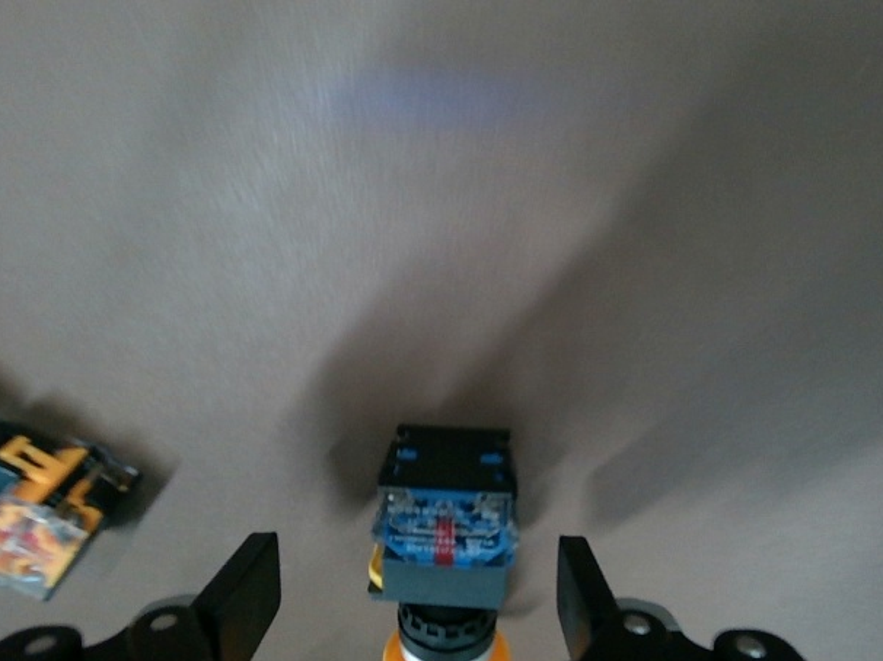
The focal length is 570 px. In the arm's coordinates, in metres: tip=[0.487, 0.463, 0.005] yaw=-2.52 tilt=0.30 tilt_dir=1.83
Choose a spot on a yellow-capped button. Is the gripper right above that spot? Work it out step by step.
Yellow-capped button: at (445, 546)
Spot straight below the gripper: (424, 556)
Offset right in the image ≈ 0.008 m
Offset up in the image ≈ 0.019 m
Image right, in the arm's axes = (cos(yaw), sin(yaw)) = (cos(-2.52), sin(-2.52)) = (-0.813, -0.582)
Image up, in the arm's axes = (-sin(yaw), cos(yaw)) = (0.582, -0.813)
Move = offset right * image right + offset up * image up = 0.008 * (-0.813, -0.582) + 0.019 * (0.582, -0.813) = (0.005, -0.020) m
New position = tip + move = (0.487, 0.463) + (0.005, -0.020) = (0.492, 0.443) m
Length of the move = sqrt(0.005^2 + (-0.020)^2) = 0.021 m
Lined up (within 0.02 m)? 0.021 >= 0.02, so no
